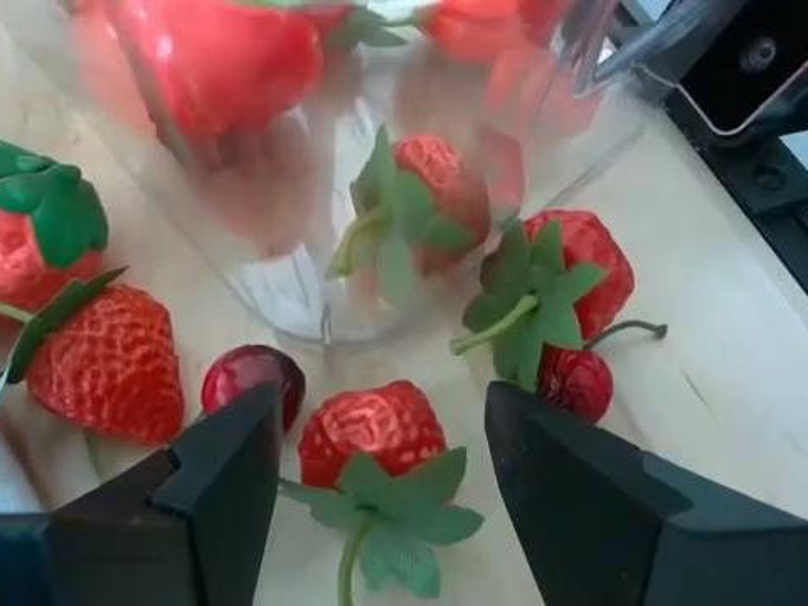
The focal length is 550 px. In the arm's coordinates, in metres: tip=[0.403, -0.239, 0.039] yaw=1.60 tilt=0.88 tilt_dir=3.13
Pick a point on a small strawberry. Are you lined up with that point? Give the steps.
Small strawberry: pixel (371, 428)
Going straight down, the gripper lands at: (386, 403)
Error right in the picture ≈ -0.003 m
Error up in the picture ≈ -0.006 m
Picture right, in the arm's axes = (cos(yaw), sin(yaw)) = (cos(1.60), sin(1.60)) = (-0.029, 1.000)
Picture up, in the arm's axes = (-sin(yaw), cos(yaw)) = (-1.000, -0.029)
Move = error right × picture right + error up × picture up = -0.003 × (-0.029, 1.000) + (-0.006) × (-1.000, -0.029) = (0.006, -0.003) m
New position = tip + move = (0.403, -0.239) + (0.006, -0.003) = (0.409, -0.242) m
Distance to move = √(0.006² + (-0.003)²) = 0.007 m
Lined up (within 0.02 m)? 0.007 < 0.02, so yes
